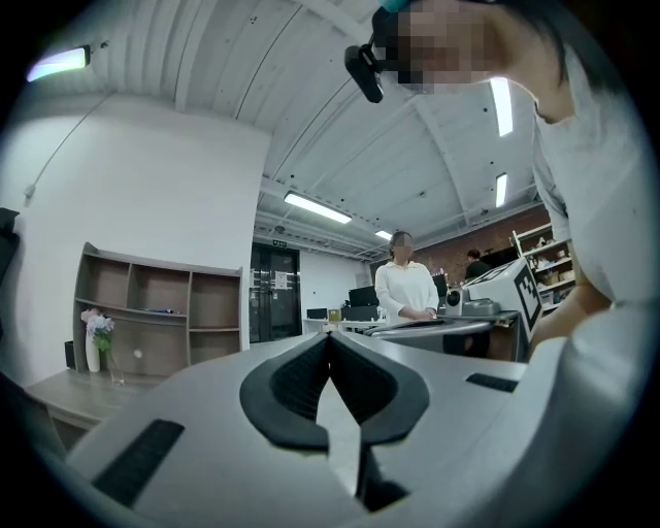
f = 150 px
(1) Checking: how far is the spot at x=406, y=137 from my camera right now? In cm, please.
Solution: 142.7 centimetres
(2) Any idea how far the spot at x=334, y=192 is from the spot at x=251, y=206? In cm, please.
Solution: 165.4 centimetres
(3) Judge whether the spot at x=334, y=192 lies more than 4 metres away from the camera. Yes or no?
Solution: no
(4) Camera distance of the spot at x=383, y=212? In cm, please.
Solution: 294.4 centimetres
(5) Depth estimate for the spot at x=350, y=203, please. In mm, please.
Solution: 2648 millimetres
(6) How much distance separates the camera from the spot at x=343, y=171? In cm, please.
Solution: 195.6 centimetres
